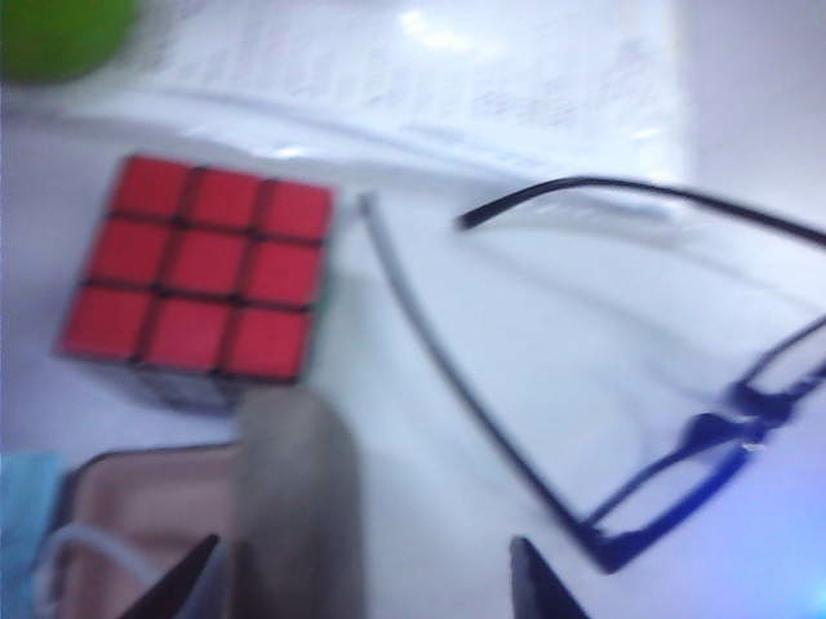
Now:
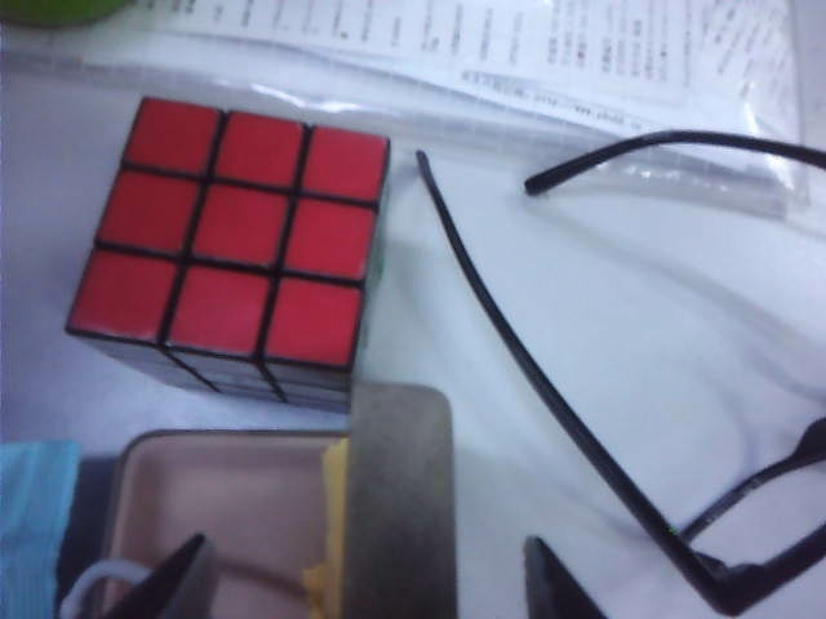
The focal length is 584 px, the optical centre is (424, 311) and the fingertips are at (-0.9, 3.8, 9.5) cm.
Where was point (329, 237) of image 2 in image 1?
[281, 271]
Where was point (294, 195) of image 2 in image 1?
[252, 236]
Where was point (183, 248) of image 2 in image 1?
[156, 282]
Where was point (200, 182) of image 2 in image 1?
[173, 227]
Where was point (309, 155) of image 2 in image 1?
[265, 203]
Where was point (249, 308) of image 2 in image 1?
[210, 332]
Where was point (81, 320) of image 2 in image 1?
[70, 343]
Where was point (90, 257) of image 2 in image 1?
[75, 290]
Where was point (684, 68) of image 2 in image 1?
[590, 121]
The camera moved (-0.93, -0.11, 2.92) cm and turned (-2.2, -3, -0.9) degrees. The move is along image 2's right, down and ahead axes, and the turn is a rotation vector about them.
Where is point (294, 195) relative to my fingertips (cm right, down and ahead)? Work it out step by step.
Match in image 1: (252, 236)
Lens distortion: small
Without the rotation = (252, 236) rotated by (2.2, 3, 0.9) degrees = (285, 212)
Disparity in y = 212 - 195 = 17 px
Pixels from centre = 212 - 311 = -99 px
Depth = (focal length * move down - pixels from centre * move ahead) / disparity = (584 * (-0.11) - (-99) * 2.92) / 17 = (-64.24 - (-289.08)) / 17 = 224.84 / 17 = 13.2 cm
Right of the camera = (x - centre x) * depth / focal length = (294 - 424) * 13.2 / 584 = -2.9 cm
Down from the camera = (y - centre y) * depth / focal length = (195 - 311) * 13.2 / 584 = -2.6 cm
From the fingertips = (right, down, depth) - fingertips = (-2.9, -2.6, 13.2) - (-0.9, 3.8, 9.5) = (-2.0, -6.4, 3.7) cm
If I closed now, would that point be between the fingertips? no
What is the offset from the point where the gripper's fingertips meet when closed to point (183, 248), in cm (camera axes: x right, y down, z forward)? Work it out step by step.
Match in image 1: (156, 282)
Lens distortion: small, but the shift is too small to rely on once the turn is undone
Depth: about 12.1 cm
Right of the camera = (x - centre x) * depth / focal length = (183 - 424) * 12.1 / 584 = -5.0 cm
Down from the camera = (y - centre y) * depth / focal length = (248 - 311) * 12.1 / 584 = -1.3 cm
From the fingertips = (right, down, depth) - fingertips = (-5.0, -1.3, 12.1) - (-0.9, 3.8, 9.5) = (-4.1, -5.1, 2.6) cm
If I closed now, would that point be between the fingertips? no
